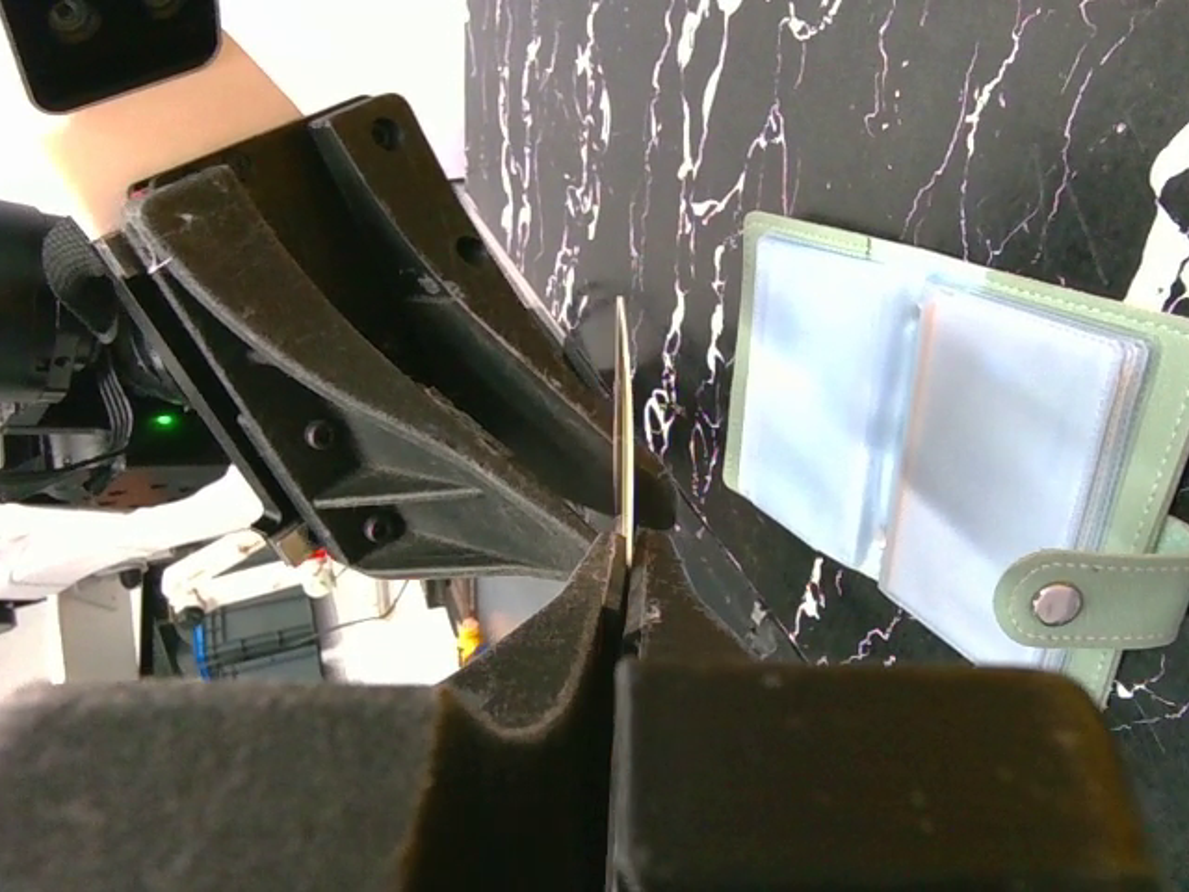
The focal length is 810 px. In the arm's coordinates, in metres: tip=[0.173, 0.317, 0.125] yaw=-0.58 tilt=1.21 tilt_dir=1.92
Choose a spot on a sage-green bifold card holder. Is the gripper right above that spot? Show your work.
Sage-green bifold card holder: at (965, 417)
Spot straight below the gripper: (1018, 475)
Gap right in the picture ≈ -0.017 m
Gap up in the picture ≈ 0.010 m
Picture right, in the arm's axes = (cos(yaw), sin(yaw)) = (cos(-0.58), sin(-0.58)) = (0.836, -0.548)
Picture up, in the arm's axes = (-sin(yaw), cos(yaw)) = (0.548, 0.836)
Move = gap right × picture right + gap up × picture up = -0.017 × (0.836, -0.548) + 0.010 × (0.548, 0.836) = (-0.009, 0.018) m
New position = tip + move = (0.173, 0.317) + (-0.009, 0.018) = (0.164, 0.335) m
Length of the move = √((-0.009)² + 0.018²) = 0.02012 m
Lined up (within 0.02 m)? 0.02012 ≥ 0.02, so no
